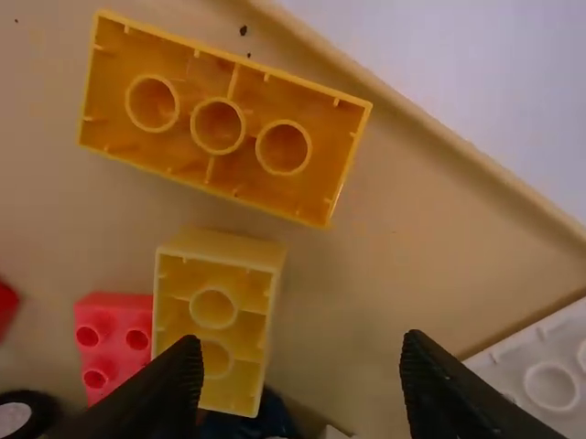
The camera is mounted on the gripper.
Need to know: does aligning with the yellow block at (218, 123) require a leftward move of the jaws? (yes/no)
yes
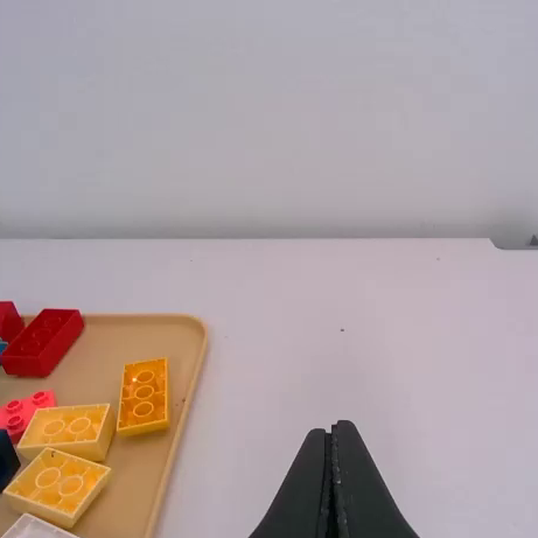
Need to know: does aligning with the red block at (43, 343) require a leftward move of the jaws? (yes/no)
yes
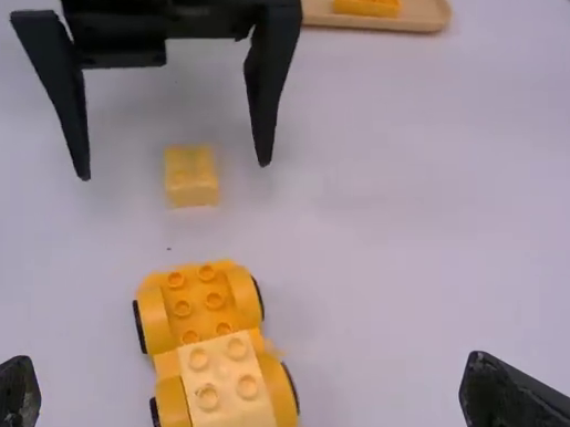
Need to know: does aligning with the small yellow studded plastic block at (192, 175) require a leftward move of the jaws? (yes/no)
yes
